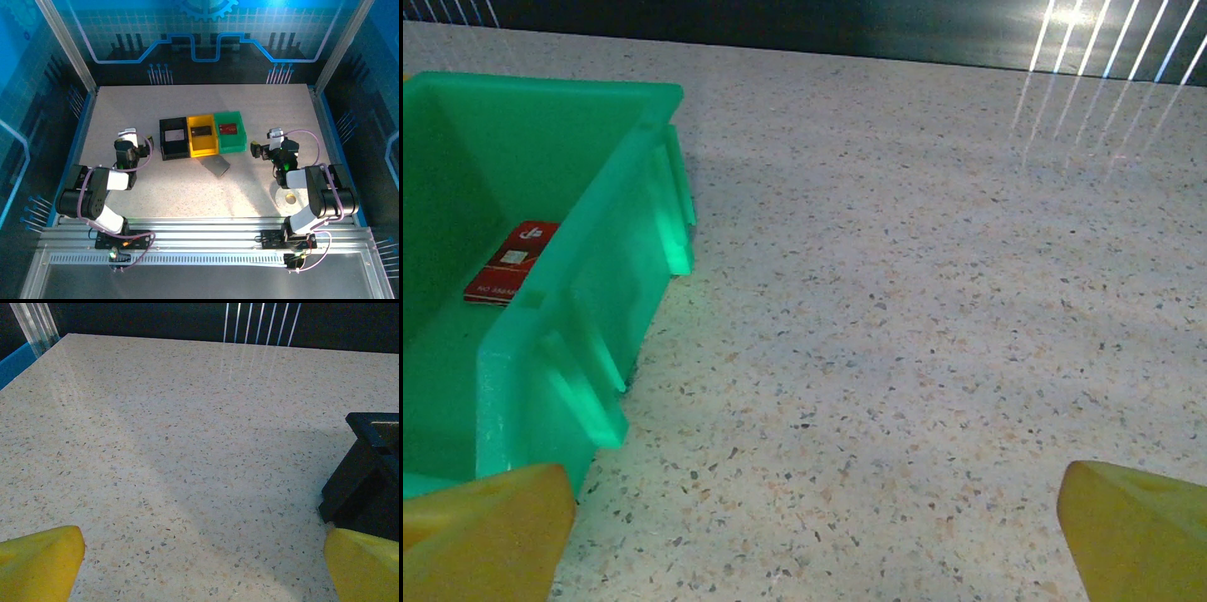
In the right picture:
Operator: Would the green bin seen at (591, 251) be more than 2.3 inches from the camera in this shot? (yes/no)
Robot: yes
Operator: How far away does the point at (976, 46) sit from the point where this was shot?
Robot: about 15.5 inches
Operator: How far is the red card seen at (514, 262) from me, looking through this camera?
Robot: about 9.2 inches
